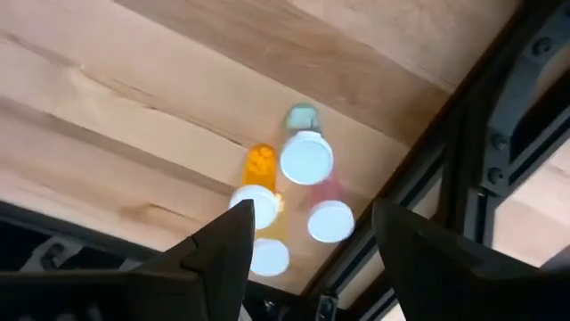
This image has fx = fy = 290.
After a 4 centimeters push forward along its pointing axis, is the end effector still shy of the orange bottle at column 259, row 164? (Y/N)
Y

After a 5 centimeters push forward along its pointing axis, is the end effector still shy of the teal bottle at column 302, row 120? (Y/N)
Y

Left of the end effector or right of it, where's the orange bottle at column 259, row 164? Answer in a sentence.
In this image, the orange bottle at column 259, row 164 sits on the gripper's left.

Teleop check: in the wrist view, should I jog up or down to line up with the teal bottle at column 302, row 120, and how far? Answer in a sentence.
Relative to where the jaws point in the wrist view, the teal bottle at column 302, row 120 is 1.1 centimeters up.

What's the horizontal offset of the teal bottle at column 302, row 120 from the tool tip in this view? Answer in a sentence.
The side-to-side move that centers the gripper on the teal bottle at column 302, row 120 is 0.3 centimeters to the left.

